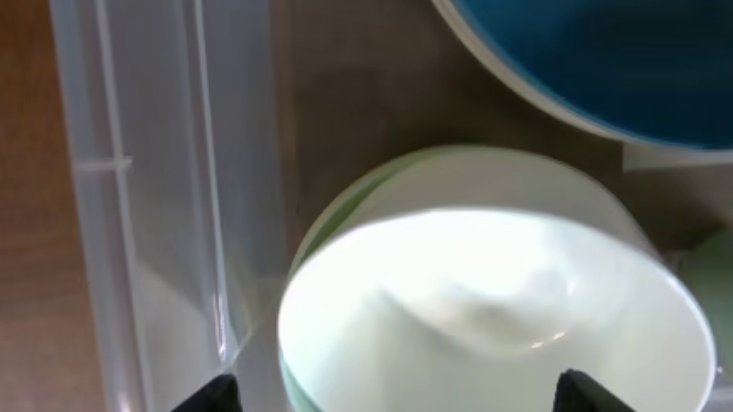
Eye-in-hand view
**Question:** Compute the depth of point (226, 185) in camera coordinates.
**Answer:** 22.7 centimetres.

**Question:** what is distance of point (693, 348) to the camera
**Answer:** 15.0 centimetres.

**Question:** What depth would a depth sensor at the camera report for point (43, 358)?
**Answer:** 23.7 centimetres.

